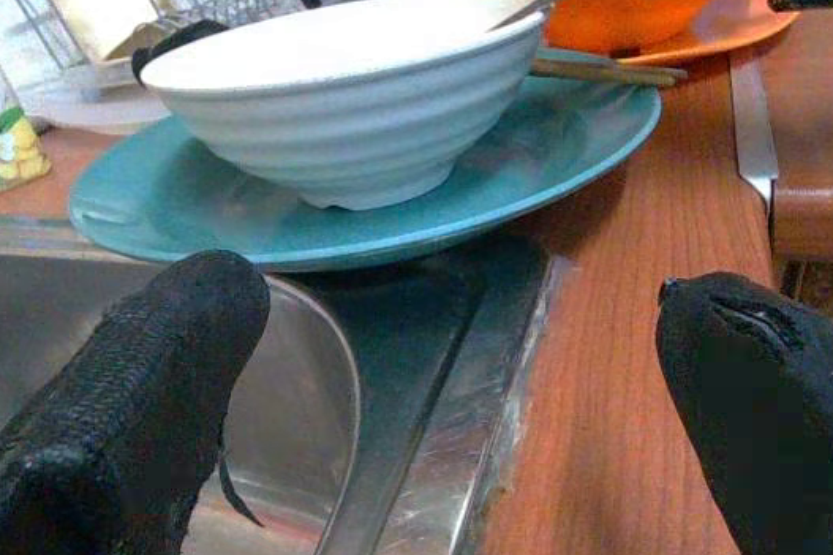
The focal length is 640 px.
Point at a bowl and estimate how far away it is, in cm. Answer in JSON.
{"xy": [351, 92], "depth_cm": 18.7}
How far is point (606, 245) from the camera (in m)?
0.225
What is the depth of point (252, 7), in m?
0.612
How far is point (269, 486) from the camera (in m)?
0.320
